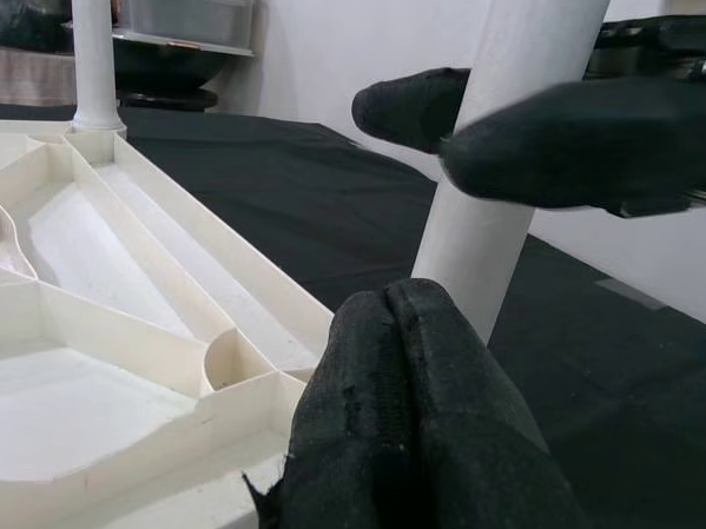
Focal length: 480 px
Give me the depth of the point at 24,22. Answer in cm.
The camera is 109.0 cm from the point at 24,22.
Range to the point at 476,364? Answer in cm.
The depth is 6.5 cm.
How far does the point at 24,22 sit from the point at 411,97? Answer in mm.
It comes to 1304 mm.
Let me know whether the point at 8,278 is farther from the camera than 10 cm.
Yep.
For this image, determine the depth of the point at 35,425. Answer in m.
The depth is 0.197 m.
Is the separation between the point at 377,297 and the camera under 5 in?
Yep.
